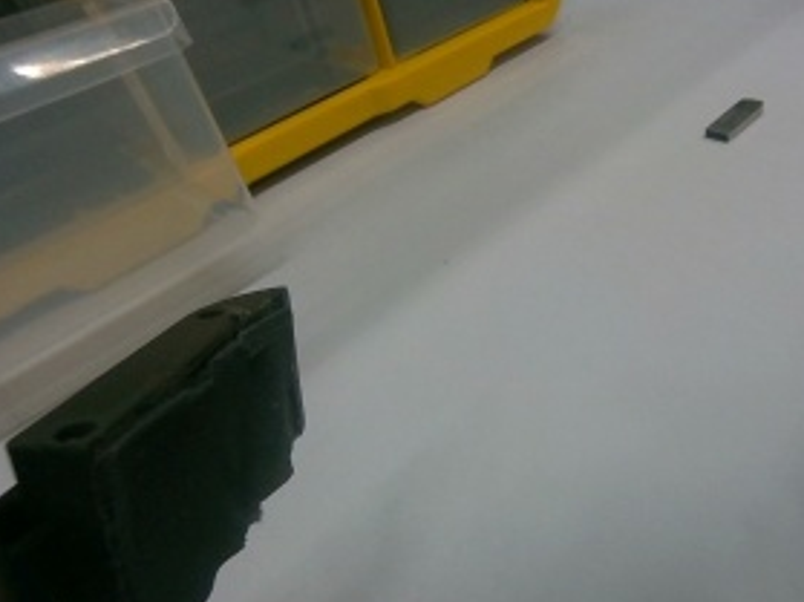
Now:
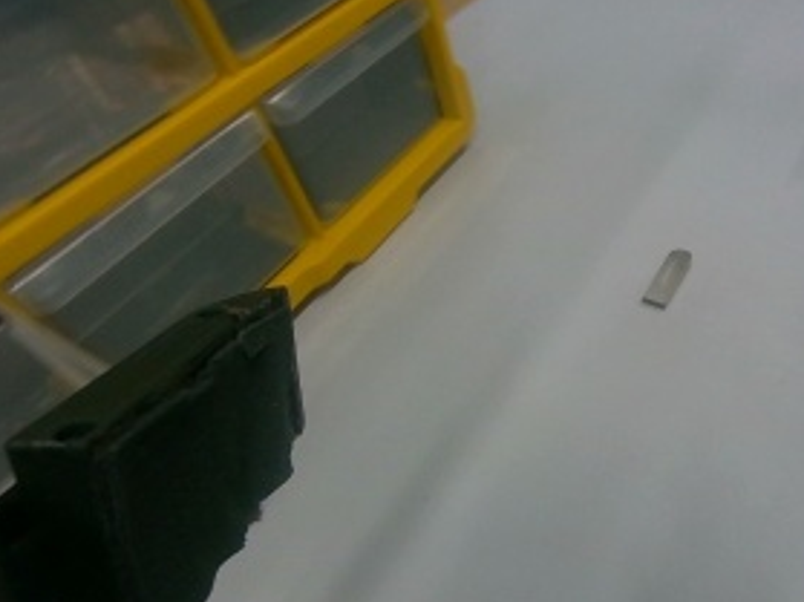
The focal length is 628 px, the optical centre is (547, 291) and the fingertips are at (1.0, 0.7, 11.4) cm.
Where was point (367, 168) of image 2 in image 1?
[447, 19]
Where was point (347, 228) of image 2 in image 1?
[420, 62]
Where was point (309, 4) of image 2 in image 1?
out of view
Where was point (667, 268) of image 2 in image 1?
[735, 112]
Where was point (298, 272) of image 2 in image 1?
[364, 89]
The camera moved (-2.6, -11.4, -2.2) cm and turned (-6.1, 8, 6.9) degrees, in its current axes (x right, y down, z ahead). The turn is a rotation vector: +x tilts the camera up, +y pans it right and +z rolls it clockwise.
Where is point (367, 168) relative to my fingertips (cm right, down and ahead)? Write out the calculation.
In image 1: (447, 19)
Lens distortion: small
With the camera's turn undone = (447, 19) rotated by (6.1, -8, -6.9) degrees = (307, -56)
Shift in y = -56 − 168 = -224 px
Pixels from centre = -56 − 291 = -347 px
Depth = (focal length × move down − pixels from centre × move ahead) / shift = (628 × (-11.4) − (-347) × (-2.2)) / (-224) = (-7159.2 − 763.4) / (-224) = -7922.6 / (-224) = 35.4 cm
Right of the camera = (x − centre x) × depth / focal length = (367 − 547) × 35.4 / 628 = -10.1 cm
Down from the camera = (y − centre y) × depth / focal length = (168 − 291) × 35.4 / 628 = -6.9 cm
From the fingertips = (right, down, depth) − fingertips = (-10.1, -6.9, 35.4) − (1.0, 0.7, 11.4) = (-11.1, -7.6, 24.0) cm
If I closed now, would that point be between the fingertips? no
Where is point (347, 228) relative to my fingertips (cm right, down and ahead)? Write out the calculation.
In image 1: (420, 62)
Lens distortion: small
With the camera's turn undone = (420, 62) rotated by (6.1, -8, -6.9) degrees = (283, -5)
Shift in y = -5 − 228 = -233 px
Pixels from centre = -5 − 291 = -296 px
Depth = (focal length × move down − pixels from centre × move ahead) / shift = (628 × (-11.4) − (-296) × (-2.2)) / (-233) = (-7159.2 − 651.2) / (-233) = -7810.4 / (-233) = 33.5 cm
Right of the camera = (x − centre x) × depth / focal length = (347 − 547) × 33.5 / 628 = -10.7 cm
Down from the camera = (y − centre y) × depth / focal length = (228 − 291) × 33.5 / 628 = -3.4 cm
From the fingertips = (right, down, depth) − fingertips = (-10.7, -3.4, 33.5) − (1.0, 0.7, 11.4) = (-11.7, -4.1, 22.1) cm
If I closed now, would that point be between the fingertips? no
